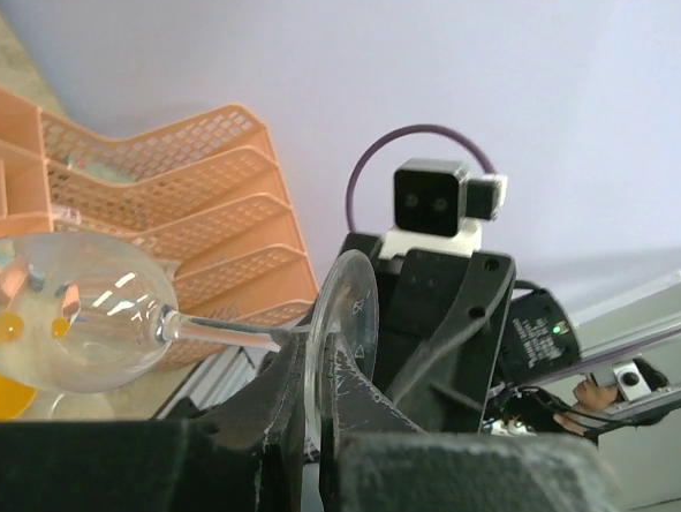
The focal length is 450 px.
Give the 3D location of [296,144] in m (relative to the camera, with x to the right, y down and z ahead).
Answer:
(-0.072, -0.183, 0.745)

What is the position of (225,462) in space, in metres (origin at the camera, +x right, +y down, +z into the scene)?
(-0.011, 0.020, 0.043)

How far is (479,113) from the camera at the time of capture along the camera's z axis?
2.287 ft

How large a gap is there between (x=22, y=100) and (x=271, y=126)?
337 millimetres

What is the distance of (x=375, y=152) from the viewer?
0.735 meters

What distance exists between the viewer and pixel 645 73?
65.0 cm

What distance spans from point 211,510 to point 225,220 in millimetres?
646

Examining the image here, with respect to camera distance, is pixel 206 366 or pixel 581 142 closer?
pixel 581 142

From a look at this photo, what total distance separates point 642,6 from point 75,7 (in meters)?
0.857

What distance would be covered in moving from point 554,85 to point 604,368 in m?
0.491

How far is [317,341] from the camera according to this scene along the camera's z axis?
12.8cm

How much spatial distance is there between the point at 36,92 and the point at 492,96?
70.6 cm

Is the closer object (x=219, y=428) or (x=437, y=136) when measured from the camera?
(x=219, y=428)

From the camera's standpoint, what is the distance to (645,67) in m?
0.648

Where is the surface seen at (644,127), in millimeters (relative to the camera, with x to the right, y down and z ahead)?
(461, -195, 673)

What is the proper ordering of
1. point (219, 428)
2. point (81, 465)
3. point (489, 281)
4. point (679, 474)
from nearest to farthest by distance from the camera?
point (81, 465), point (219, 428), point (489, 281), point (679, 474)

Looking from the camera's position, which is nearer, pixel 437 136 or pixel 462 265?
pixel 462 265

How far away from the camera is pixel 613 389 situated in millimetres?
780

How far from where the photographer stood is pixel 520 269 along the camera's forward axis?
0.765 m

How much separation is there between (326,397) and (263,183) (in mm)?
648

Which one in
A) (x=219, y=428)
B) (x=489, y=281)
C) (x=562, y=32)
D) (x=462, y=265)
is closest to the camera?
(x=219, y=428)

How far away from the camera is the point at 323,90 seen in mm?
715

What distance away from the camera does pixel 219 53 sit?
71.7cm
